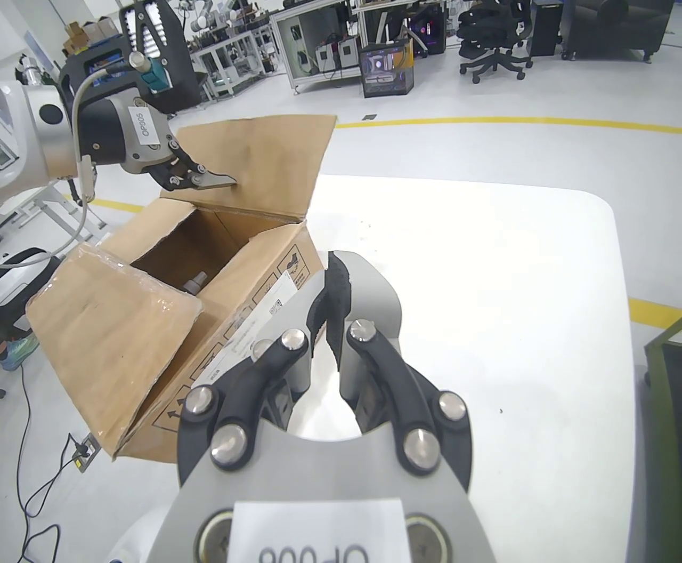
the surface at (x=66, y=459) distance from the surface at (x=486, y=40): 4.14 m
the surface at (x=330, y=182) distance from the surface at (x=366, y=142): 1.66 m
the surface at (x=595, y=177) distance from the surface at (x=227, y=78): 4.95 m
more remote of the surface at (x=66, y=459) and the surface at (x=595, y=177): the surface at (x=595, y=177)
